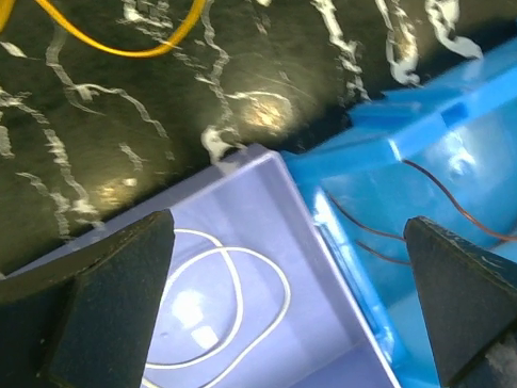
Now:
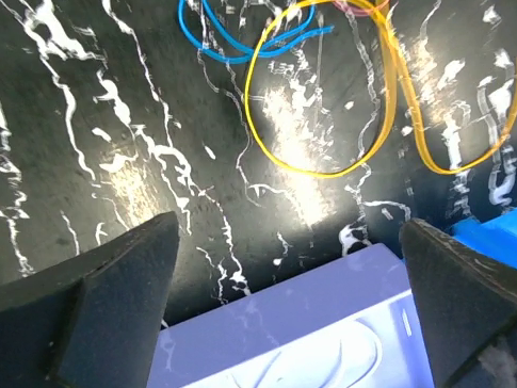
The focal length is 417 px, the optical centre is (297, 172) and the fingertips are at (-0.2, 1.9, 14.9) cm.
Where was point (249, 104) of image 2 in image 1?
out of view
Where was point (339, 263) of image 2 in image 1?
[209, 174]
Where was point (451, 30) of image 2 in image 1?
out of view
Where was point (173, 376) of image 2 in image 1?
out of view
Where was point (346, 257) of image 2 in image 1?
[217, 165]
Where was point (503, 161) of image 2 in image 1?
[399, 28]
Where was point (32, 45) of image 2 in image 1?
out of view
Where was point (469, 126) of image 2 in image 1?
out of view
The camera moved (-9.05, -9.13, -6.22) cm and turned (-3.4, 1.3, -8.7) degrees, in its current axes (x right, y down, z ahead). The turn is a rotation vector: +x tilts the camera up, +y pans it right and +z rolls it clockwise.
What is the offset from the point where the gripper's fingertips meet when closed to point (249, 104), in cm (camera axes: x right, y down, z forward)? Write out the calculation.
In image 1: out of view, so can't triangulate
Depth by eye ≈ 27.9 cm
Right of the camera = (x − centre x) × depth ÷ focal length = (249 − 297) × 27.9 ÷ 417 = -3.2 cm
Down from the camera = (y − centre y) × depth ÷ focal length = (104 − 172) × 27.9 ÷ 417 = -4.5 cm
Offset = (right, down, depth) − fingertips = (-3.2, -4.5, 27.9) − (-0.2, 1.9, 14.9) = (-3.0, -6.4, 13.0) cm
If I closed now, would that point be between the fingertips? no
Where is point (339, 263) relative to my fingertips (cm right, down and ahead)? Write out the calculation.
In image 1: (209, 174)
Lens distortion: small
Corrected for the turn = (209, 174) rotated by (3.4, -1.3, 8.7) degrees = (201, 135)
Parallax in x = 201 − 339 = -138 px
Pixels from centre = 201 − 297 = -96 px
Depth = (focal length × move right − pixels from centre × move ahead) ÷ parallax = (417 × (-9.05) − (-96) × (-6.22)) ÷ (-138) = (-3773.85 − 597.12) ÷ (-138) = -4370.97 ÷ (-138) = 31.7 cm
Right of the camera = (x − centre x) × depth ÷ focal length = (339 − 297) × 31.7 ÷ 417 = 3.2 cm
Down from the camera = (y − centre y) × depth ÷ focal length = (263 − 172) × 31.7 ÷ 417 = 6.9 cm
Offset = (right, down, depth) − fingertips = (3.2, 6.9, 31.7) − (-0.2, 1.9, 14.9) = (3.4, 5.0, 16.8) cm
If I closed now, would that point be between the fingertips? no
